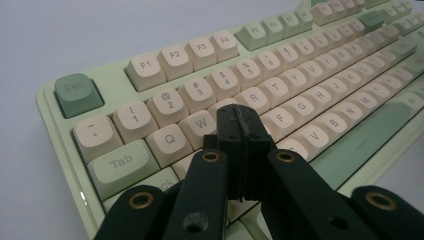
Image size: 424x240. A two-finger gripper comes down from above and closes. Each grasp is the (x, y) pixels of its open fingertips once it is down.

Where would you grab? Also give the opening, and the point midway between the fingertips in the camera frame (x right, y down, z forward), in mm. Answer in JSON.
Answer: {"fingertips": [[36, 114], [114, 81]], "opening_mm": 39, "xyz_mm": [-69, -12, 111]}

